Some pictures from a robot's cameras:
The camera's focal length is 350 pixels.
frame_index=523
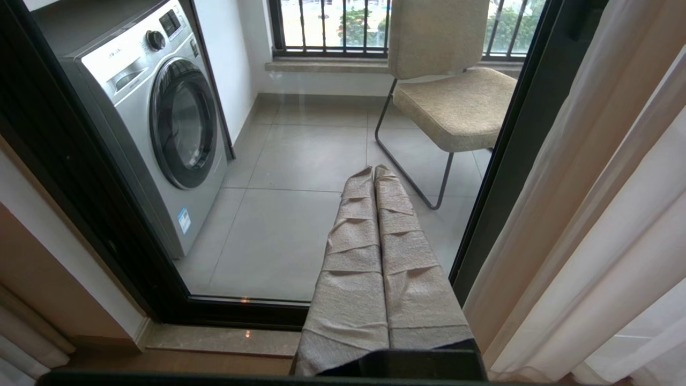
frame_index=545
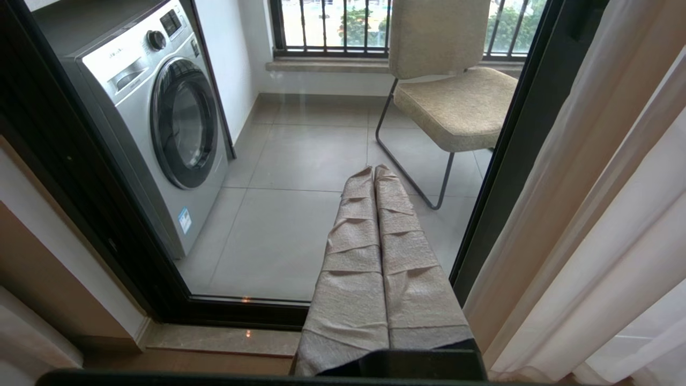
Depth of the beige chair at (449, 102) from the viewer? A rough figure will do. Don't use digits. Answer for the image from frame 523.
One hundred thirty-nine centimetres.
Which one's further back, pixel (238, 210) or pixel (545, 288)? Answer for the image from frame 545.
Pixel (238, 210).
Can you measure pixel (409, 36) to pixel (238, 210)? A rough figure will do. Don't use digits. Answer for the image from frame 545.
One hundred centimetres.
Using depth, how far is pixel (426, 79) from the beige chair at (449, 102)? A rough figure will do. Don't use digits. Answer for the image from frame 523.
Twenty-two centimetres.
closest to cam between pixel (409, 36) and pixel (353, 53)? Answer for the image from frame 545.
Pixel (409, 36).
